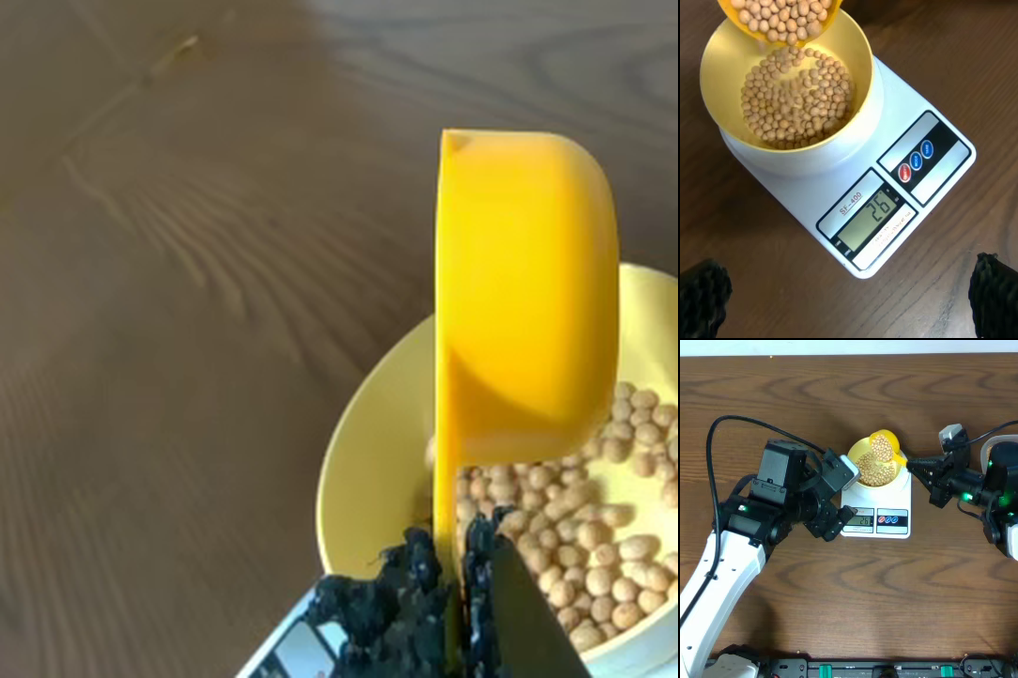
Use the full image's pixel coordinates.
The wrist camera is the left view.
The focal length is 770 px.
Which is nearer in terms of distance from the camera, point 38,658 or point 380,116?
point 38,658

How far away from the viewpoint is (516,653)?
6.5 cm

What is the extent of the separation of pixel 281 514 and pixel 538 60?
1.066 ft

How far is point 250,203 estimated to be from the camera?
0.553 metres

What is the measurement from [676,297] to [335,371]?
0.693 ft

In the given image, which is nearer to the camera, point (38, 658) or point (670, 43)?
point (38, 658)

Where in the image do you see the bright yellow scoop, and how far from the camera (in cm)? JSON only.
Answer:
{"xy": [523, 285], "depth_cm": 10.6}

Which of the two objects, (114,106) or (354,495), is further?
(114,106)

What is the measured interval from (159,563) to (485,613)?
12.30 inches

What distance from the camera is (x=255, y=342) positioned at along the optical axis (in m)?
0.435

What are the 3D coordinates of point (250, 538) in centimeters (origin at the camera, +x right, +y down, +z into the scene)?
(-3.7, 8.6, 34.0)

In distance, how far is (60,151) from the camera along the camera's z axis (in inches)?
33.99

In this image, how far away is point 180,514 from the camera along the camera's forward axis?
0.376 meters

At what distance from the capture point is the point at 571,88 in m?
0.434

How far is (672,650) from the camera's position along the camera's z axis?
169 mm

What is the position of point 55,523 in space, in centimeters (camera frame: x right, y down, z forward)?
(-14.8, 9.8, 42.5)

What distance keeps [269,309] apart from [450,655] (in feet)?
1.261

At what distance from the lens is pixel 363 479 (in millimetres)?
228
